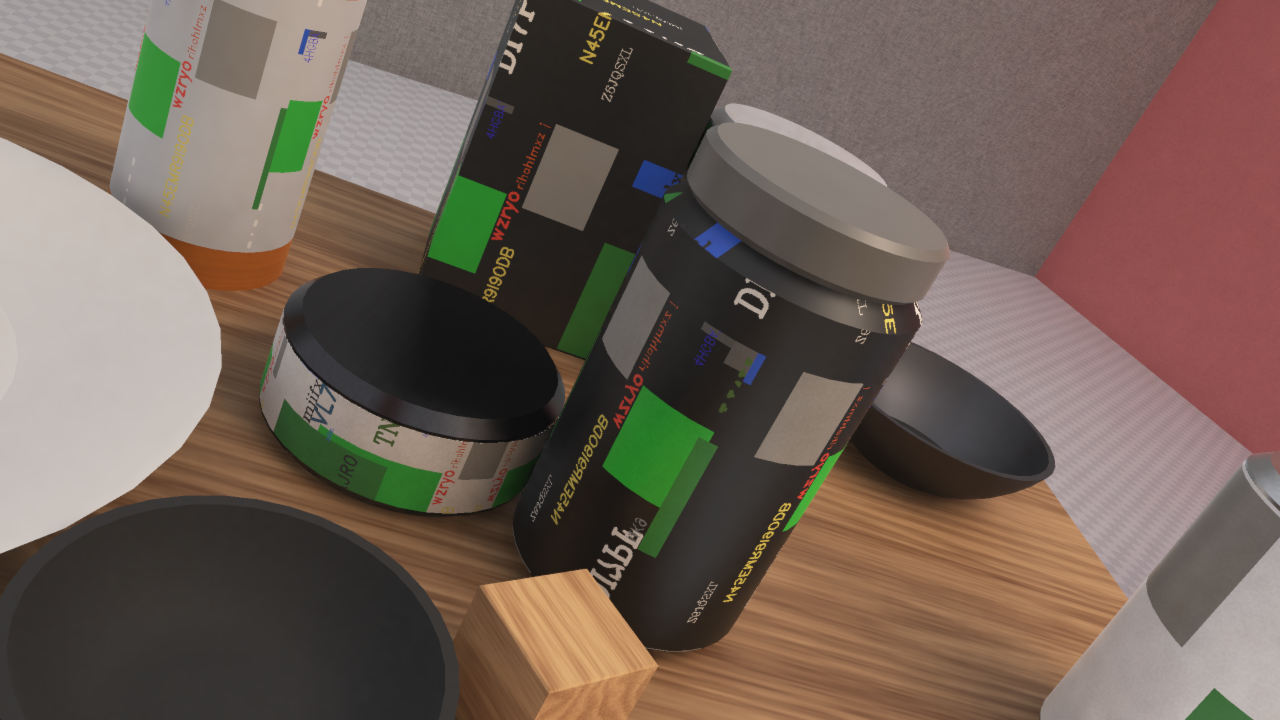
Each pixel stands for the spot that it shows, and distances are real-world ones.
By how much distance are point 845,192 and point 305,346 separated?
5.73 inches

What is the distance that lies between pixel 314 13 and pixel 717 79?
134 millimetres

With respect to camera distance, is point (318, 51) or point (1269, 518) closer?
point (1269, 518)

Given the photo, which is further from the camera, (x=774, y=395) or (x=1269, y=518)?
(x=1269, y=518)

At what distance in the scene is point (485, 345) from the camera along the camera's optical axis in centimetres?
31.7

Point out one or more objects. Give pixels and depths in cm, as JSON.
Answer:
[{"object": "block", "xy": [548, 652], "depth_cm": 22.4}, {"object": "jar", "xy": [726, 381], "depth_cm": 24.2}]

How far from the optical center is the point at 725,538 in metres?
0.26

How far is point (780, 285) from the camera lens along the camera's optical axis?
233mm

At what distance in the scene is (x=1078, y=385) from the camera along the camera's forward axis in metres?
2.99

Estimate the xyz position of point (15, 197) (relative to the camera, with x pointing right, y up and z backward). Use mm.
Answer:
(-187, 49, -316)

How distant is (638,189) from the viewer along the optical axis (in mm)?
383

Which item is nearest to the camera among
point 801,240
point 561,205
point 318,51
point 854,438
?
point 801,240

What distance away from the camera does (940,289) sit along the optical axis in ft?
10.63

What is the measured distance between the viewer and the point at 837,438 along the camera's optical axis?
259mm

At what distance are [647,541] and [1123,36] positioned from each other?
3.75 meters

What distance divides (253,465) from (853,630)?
18.9cm

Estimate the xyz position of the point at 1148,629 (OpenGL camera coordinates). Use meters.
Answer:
(0.143, -0.076, -0.297)

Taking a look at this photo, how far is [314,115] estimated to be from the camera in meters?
0.33
